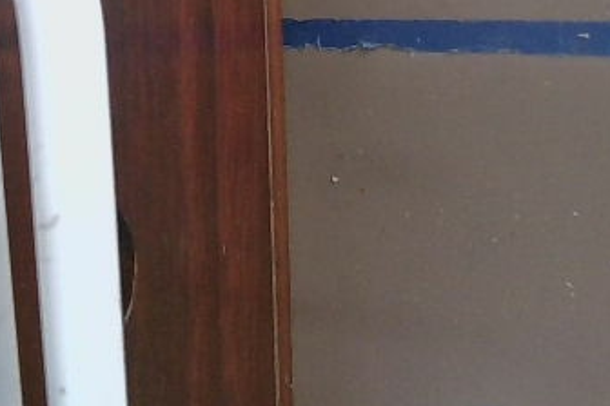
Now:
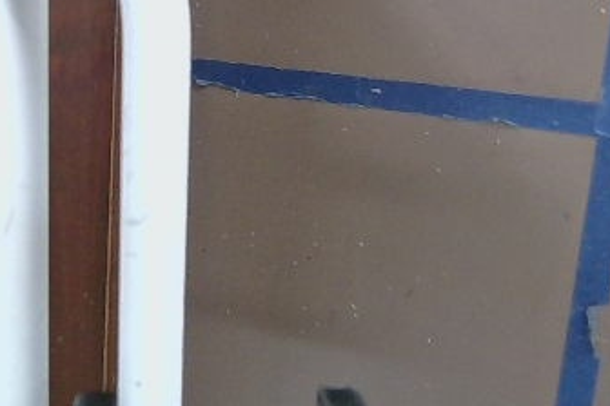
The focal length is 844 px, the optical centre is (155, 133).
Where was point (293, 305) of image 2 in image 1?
[494, 287]
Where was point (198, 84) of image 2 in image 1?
[365, 47]
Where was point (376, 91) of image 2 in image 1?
[584, 36]
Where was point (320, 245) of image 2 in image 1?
[523, 218]
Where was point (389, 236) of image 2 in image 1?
[609, 202]
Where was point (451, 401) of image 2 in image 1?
out of view
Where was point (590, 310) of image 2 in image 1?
out of view
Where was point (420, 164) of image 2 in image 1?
out of view
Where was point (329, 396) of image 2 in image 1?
on the gripper
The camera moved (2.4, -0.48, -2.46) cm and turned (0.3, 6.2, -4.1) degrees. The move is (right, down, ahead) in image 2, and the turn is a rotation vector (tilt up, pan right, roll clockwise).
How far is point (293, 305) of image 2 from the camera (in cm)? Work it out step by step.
Same point in image 1: (494, 287)
Lens distortion: small
With the camera's turn undone = (494, 287) rotated by (-0.3, -6.2, 4.1) degrees = (381, 306)
Shift in x = 381 - 293 = 88 px
Pixels from centre = 381 - 155 = 226 px
Depth = (focal length * move right - pixels from centre * move ahead) / shift = (844 * 2.4 - 226 * (-2.46)) / 88 = (2025.6 - (-555.96)) / 88 = 2581.56 / 88 = 29.3 cm
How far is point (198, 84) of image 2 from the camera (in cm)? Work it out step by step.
Same point in image 1: (365, 47)
Lens distortion: small
With the camera's turn undone = (365, 47) rotated by (-0.3, -6.2, 4.1) degrees = (275, 65)
Shift in x = 275 - 198 = 77 px
Pixels from centre = 275 - 155 = 120 px
Depth = (focal length * move right - pixels from centre * move ahead) / shift = (844 * 2.4 - 120 * (-2.46)) / 77 = (2025.6 - (-295.2)) / 77 = 2320.8 / 77 = 30.1 cm
